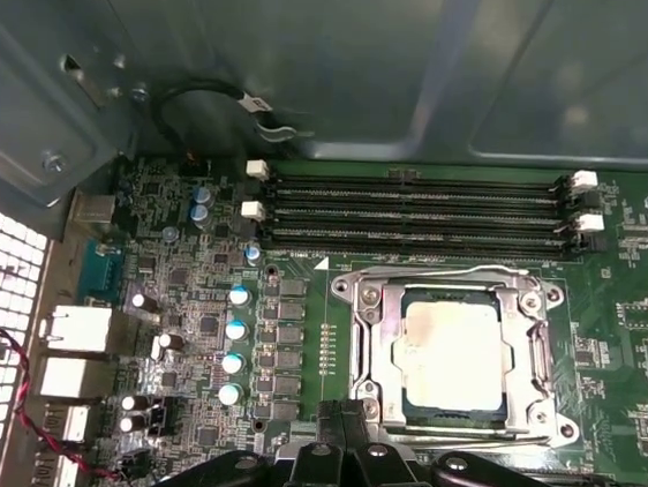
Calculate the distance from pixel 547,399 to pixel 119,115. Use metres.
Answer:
Straight line: 0.204 metres.
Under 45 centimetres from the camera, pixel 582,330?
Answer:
Yes
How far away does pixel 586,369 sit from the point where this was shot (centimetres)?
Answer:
Its depth is about 19.6 centimetres.
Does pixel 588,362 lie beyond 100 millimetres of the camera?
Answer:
Yes
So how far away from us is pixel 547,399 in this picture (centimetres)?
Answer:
About 18.7 centimetres from the camera.
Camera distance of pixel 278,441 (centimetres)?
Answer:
18.9 centimetres, roughly.
